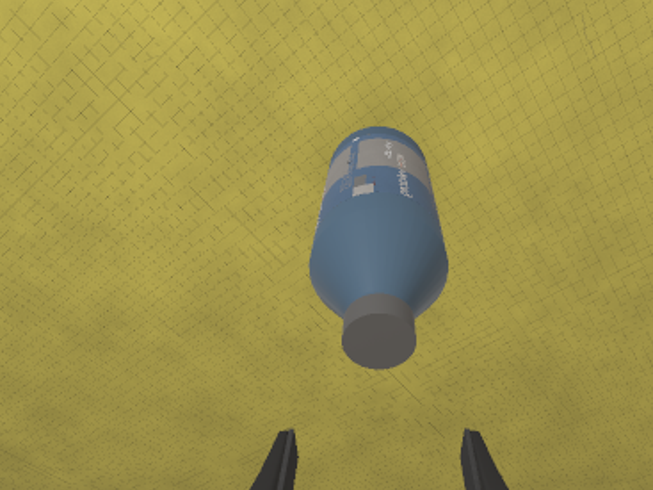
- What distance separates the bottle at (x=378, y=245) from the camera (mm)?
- About 204 mm
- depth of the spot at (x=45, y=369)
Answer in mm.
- About 454 mm
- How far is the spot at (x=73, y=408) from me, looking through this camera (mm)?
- About 480 mm
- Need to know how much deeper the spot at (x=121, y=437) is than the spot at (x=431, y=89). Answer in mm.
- About 197 mm
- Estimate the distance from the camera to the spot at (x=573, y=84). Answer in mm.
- About 289 mm
